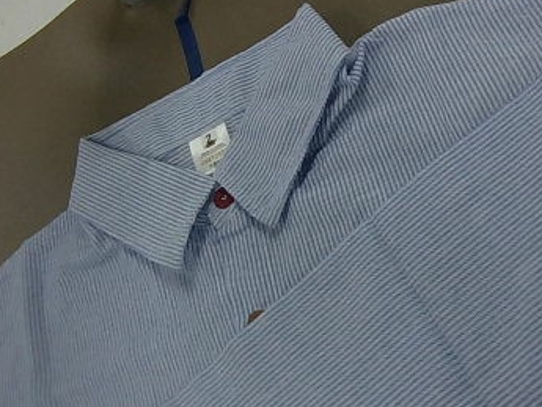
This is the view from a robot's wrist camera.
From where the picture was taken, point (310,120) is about 14.5 in away.
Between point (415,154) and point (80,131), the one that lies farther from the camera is point (80,131).
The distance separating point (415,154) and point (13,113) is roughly 11.6 in.
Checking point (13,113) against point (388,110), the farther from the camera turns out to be point (13,113).
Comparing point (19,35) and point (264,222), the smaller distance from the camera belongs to point (264,222).
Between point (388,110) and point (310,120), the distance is 1.6 in.
